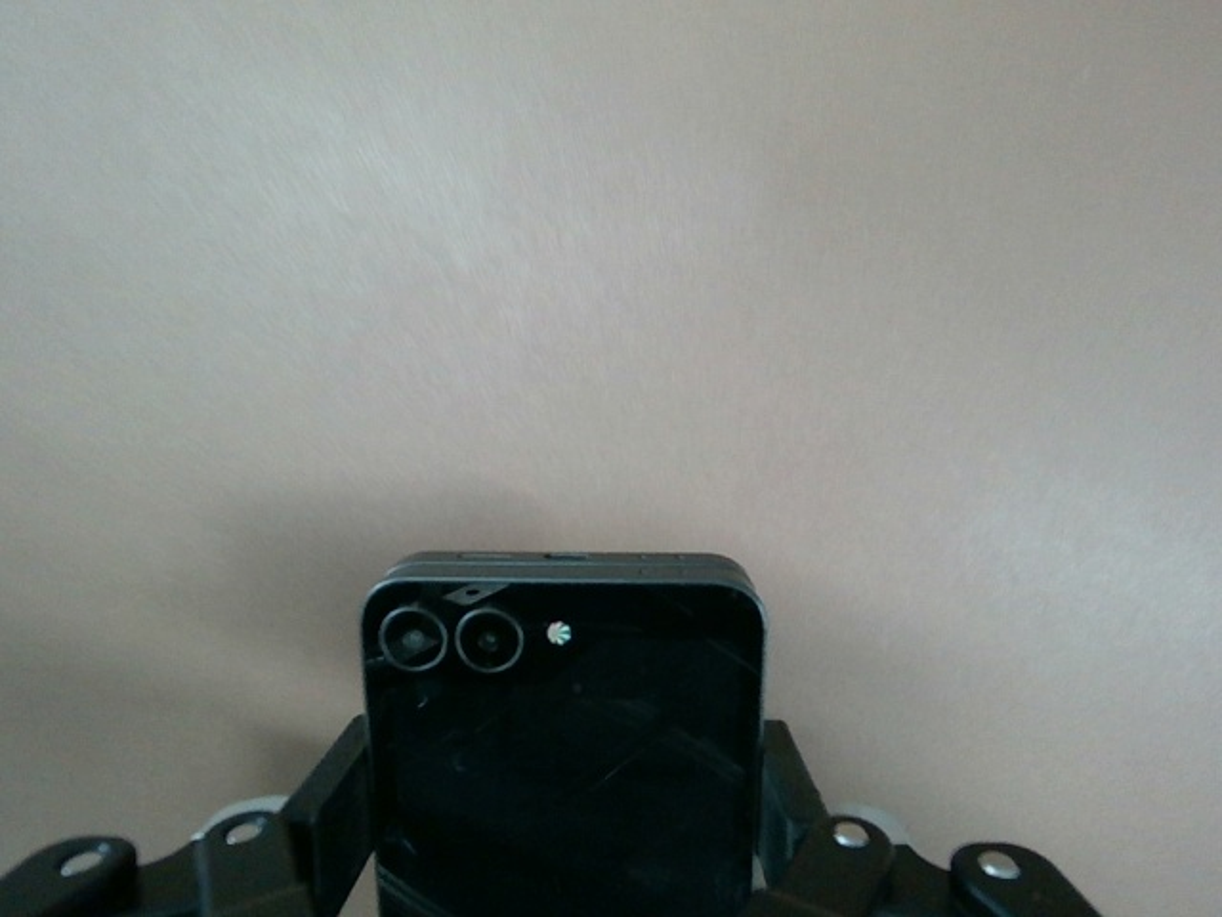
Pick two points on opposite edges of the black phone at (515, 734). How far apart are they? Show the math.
Actual size ≈ 7.3 cm
Edge pixels: (371, 734), (760, 734)
Apparent size = 760 − 371 = 389 px
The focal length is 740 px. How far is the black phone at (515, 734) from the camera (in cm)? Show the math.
Depth = focal length × actual size ÷ apparent size = 740 × 7.3 ÷ 389 = 13.9 cm
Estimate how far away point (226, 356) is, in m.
0.17
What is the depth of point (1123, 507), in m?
0.20
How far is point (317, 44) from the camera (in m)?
0.17
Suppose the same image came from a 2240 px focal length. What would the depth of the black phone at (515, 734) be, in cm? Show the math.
Depth = focal length × actual size ÷ apparent size = 2240 × 7.3 ÷ 389 = 42.0 cm
